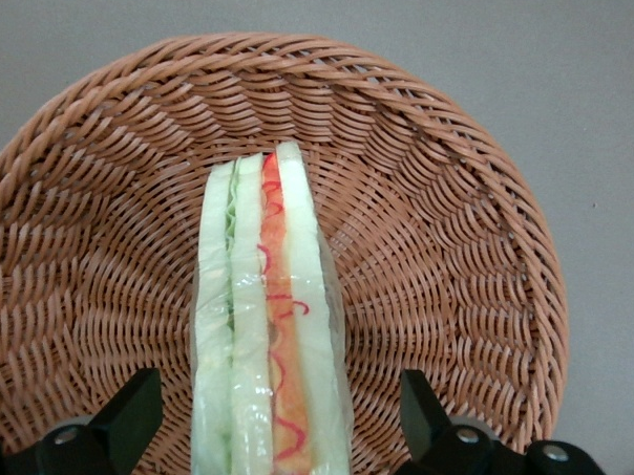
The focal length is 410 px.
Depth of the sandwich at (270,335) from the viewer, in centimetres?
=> Depth: 13 centimetres.
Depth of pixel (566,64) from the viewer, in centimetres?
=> Depth: 23 centimetres.
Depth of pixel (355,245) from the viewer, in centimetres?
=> Depth: 23 centimetres.
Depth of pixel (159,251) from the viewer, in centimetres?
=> Depth: 22 centimetres.
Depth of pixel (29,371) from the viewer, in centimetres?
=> Depth: 21 centimetres.
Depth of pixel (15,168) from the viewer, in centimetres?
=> Depth: 18 centimetres.
